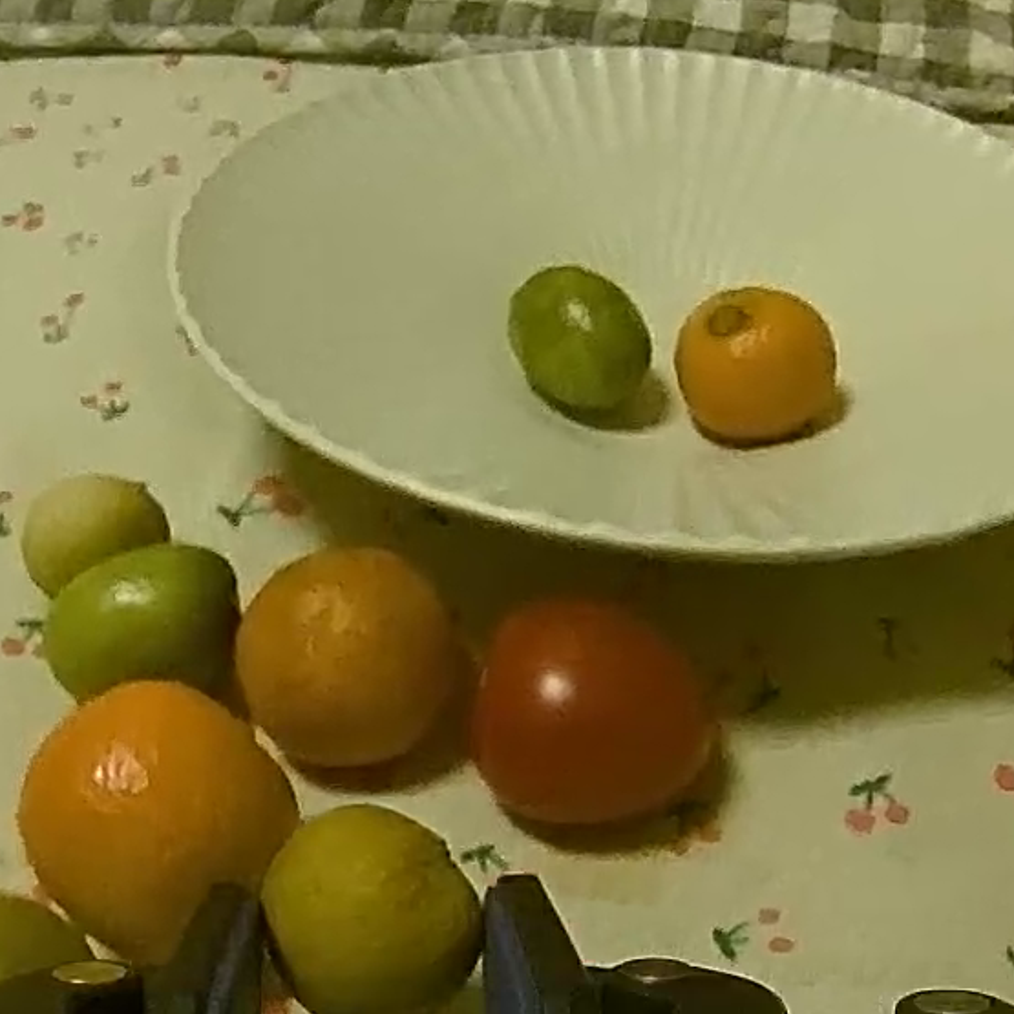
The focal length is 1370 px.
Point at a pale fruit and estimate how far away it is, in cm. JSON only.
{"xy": [94, 530], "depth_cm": 24.4}
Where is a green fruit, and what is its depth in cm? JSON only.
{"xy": [578, 338], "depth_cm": 27.2}
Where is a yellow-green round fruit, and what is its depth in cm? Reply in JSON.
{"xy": [373, 918], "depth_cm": 13.1}
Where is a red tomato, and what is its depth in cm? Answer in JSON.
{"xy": [592, 713], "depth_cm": 20.1}
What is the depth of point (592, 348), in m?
0.272
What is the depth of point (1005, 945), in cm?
18.8
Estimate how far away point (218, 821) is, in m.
0.178
